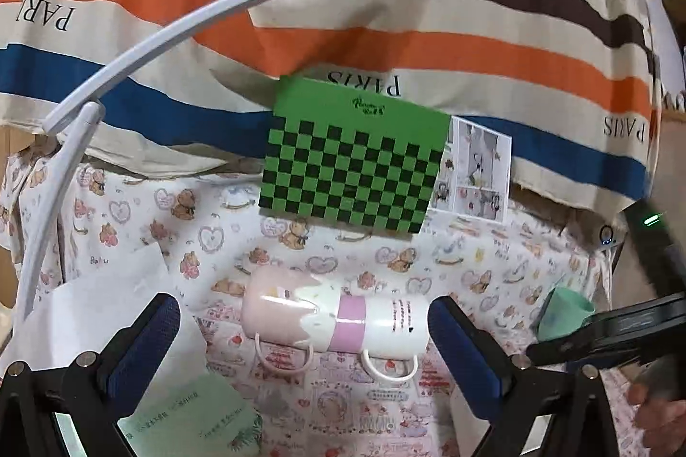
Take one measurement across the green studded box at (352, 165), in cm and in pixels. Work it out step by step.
True span ≈ 12.9 cm
Edges: (343, 221), (365, 91)
Span in pixels = sqrt((365 - 343)^2 + (221 - 91)^2) = 132 px
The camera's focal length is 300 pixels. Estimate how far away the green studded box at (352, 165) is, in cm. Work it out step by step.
Distance = focal length * true span / span in pixels = 300 * 12.9 / 132 = 29.3 cm
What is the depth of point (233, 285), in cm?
33.4
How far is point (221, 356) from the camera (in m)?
0.264
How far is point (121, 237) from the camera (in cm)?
32.8
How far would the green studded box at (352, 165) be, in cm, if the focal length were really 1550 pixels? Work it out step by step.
Distance = focal length * true span / span in pixels = 1550 * 12.9 / 132 = 151.5 cm
